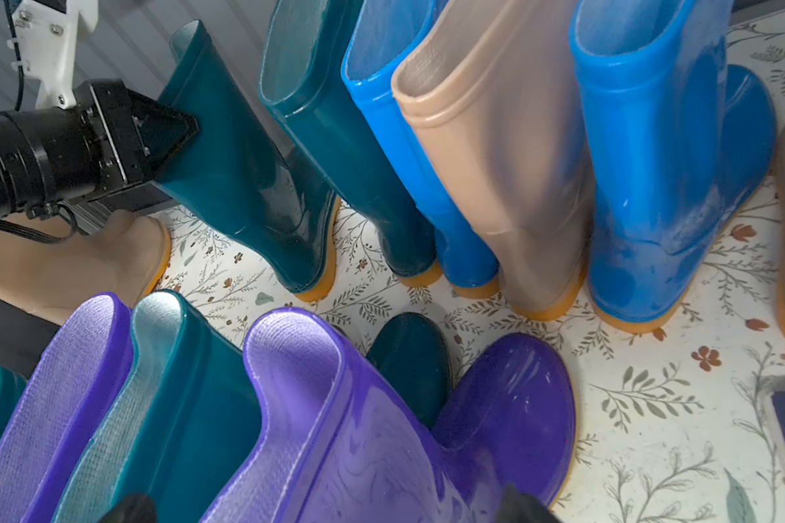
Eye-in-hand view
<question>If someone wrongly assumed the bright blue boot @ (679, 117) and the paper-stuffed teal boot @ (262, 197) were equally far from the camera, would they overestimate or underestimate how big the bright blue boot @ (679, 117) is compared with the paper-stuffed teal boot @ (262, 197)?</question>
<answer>overestimate</answer>
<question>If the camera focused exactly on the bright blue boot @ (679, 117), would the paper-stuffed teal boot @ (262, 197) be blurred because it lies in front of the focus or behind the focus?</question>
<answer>behind the focus</answer>
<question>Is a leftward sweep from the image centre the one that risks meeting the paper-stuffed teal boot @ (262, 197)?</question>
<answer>yes</answer>
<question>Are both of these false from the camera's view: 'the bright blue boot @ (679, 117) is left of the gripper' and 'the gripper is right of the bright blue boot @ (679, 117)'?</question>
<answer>yes</answer>
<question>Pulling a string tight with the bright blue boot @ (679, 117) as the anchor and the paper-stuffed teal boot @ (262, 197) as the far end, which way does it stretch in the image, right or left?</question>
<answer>left</answer>
